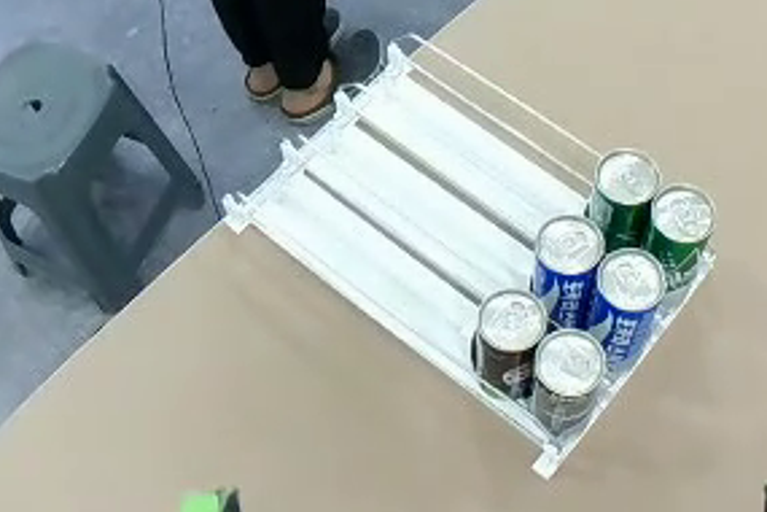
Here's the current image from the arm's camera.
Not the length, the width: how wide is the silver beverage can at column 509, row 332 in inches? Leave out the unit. 1.9
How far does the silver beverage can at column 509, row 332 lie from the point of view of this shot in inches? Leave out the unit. 27.7
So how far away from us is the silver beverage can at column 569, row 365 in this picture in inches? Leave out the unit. 27.2
